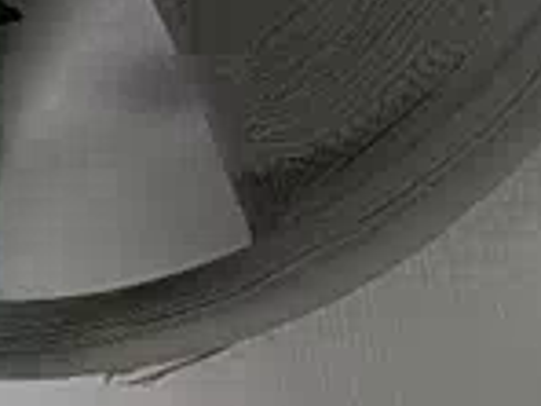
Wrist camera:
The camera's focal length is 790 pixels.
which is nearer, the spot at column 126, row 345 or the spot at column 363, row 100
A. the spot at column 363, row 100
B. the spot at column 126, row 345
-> B.
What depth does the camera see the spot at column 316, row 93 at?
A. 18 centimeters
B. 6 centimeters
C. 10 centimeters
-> A.
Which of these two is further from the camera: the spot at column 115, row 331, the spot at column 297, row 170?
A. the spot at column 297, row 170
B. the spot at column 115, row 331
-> A.
